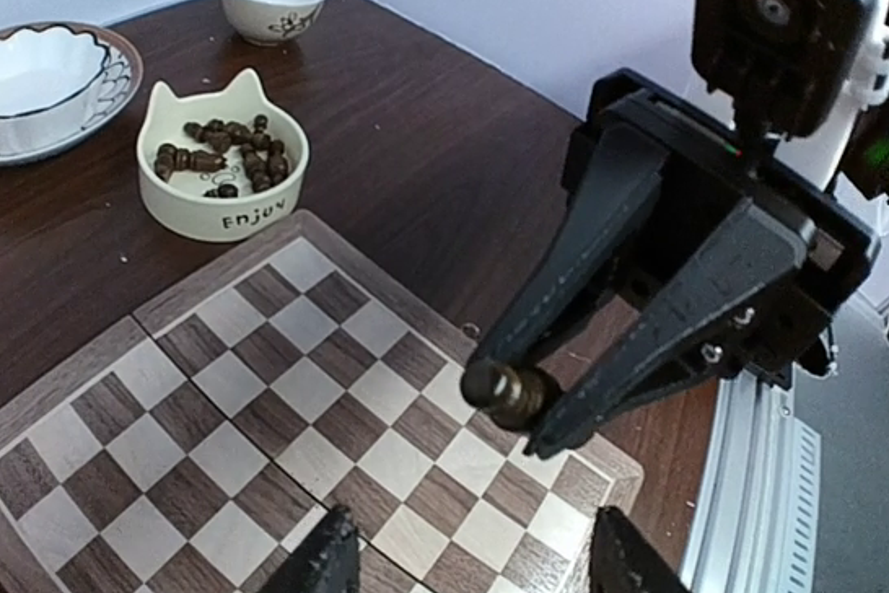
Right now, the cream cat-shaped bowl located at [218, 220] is 302 millimetres from the gripper tips.
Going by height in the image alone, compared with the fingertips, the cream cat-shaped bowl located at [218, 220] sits higher.
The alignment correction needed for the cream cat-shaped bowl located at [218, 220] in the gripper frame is 169 millimetres to the left and 34 millimetres down.
